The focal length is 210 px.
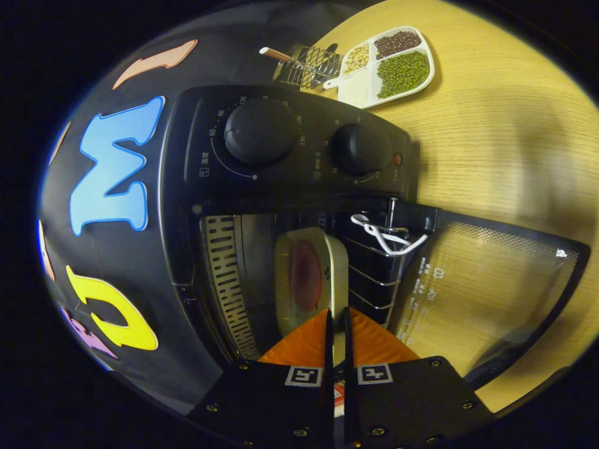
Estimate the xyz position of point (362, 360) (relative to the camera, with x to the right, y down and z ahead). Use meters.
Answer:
(0.026, 0.073, 0.070)

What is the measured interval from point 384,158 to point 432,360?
138 millimetres

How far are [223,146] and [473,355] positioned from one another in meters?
0.26

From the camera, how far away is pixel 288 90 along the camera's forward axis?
9.7 centimetres

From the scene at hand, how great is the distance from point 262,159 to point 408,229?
0.372 ft

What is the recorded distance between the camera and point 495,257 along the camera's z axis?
82mm

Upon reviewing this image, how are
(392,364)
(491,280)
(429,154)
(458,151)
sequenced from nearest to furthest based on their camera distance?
(392,364) → (491,280) → (458,151) → (429,154)

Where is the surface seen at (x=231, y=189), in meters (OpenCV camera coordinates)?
(-0.038, -0.021, 0.103)

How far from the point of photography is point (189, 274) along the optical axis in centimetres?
10.4

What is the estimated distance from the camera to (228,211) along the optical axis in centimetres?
10.9

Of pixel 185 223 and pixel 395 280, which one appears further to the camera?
pixel 395 280

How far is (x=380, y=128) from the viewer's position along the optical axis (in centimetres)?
12.8

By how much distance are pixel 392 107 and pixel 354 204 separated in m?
0.15

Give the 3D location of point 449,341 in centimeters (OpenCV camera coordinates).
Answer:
(13.0, 12.3, 11.2)

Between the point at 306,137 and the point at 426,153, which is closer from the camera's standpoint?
the point at 306,137

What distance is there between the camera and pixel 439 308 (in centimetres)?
12.7

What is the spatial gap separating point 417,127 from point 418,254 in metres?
0.14

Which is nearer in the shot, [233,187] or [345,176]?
[233,187]

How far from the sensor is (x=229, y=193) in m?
0.10

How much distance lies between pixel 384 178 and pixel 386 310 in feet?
0.41

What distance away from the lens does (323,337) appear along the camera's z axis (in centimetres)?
9.8

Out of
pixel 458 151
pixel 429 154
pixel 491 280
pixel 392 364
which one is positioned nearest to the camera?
pixel 392 364

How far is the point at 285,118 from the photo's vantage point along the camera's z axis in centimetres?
8.9
